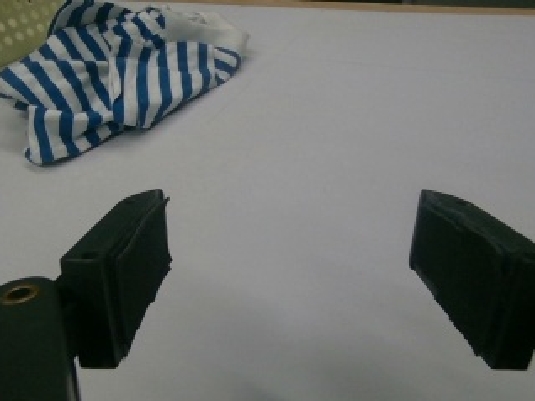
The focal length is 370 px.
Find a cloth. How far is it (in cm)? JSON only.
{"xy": [115, 76], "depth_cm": 29.3}
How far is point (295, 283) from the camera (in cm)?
17.3
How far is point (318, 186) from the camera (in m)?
0.222
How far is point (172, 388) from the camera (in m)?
0.144
